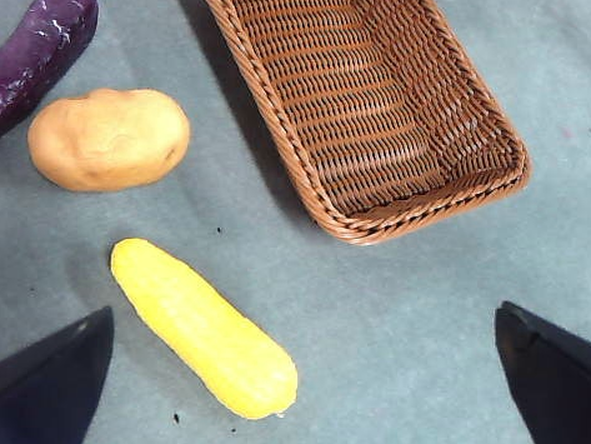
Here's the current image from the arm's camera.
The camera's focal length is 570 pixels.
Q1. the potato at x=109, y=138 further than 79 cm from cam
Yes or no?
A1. No

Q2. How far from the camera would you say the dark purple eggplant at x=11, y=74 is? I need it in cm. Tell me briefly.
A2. Along the camera's viewing axis, the dark purple eggplant at x=11, y=74 is 35 cm out.

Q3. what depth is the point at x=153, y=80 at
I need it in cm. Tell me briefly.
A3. The depth of the point at x=153, y=80 is 43 cm.

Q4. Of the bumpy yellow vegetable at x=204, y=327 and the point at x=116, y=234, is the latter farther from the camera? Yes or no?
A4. Yes

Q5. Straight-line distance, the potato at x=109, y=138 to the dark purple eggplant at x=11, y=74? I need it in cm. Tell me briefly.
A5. The distance from the potato at x=109, y=138 to the dark purple eggplant at x=11, y=74 is 8 cm.

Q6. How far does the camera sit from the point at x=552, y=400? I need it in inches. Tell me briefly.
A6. The point at x=552, y=400 has a depth from the camera of 4 in.

